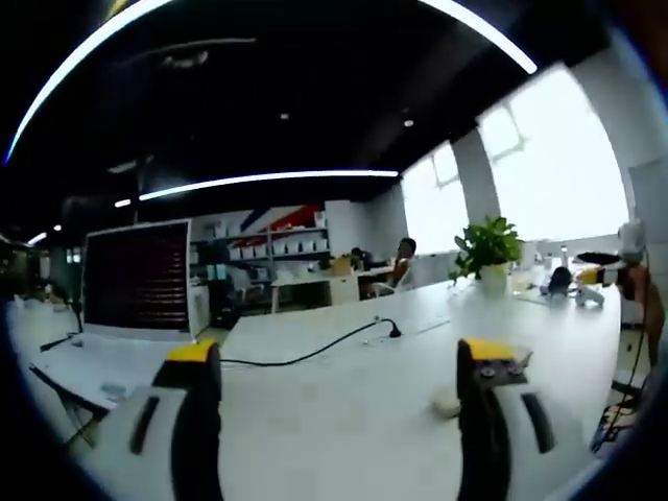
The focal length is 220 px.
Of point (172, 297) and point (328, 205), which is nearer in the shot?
point (172, 297)

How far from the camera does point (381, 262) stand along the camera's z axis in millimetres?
3552

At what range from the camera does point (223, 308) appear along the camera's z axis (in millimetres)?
3549

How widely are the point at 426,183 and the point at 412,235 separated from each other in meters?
1.140

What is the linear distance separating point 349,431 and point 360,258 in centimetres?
341.7

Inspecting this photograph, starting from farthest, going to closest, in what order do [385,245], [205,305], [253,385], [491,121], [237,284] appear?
[385,245] > [237,284] > [205,305] > [491,121] > [253,385]

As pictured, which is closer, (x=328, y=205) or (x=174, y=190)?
(x=174, y=190)

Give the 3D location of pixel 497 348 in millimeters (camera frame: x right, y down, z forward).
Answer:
(79, 51, 80)

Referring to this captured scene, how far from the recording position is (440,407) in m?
0.232

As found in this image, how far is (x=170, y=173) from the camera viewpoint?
117.33 inches

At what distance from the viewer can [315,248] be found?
526.4cm

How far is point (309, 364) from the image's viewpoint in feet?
1.579

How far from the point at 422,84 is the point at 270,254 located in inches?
177.21

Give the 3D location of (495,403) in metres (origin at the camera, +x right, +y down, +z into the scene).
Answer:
(0.053, 0.054, 0.046)

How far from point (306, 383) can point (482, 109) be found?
3.325 metres

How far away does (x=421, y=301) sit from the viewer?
986mm

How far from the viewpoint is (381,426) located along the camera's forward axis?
0.235 meters

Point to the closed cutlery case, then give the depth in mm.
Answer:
[451,400], 239 mm
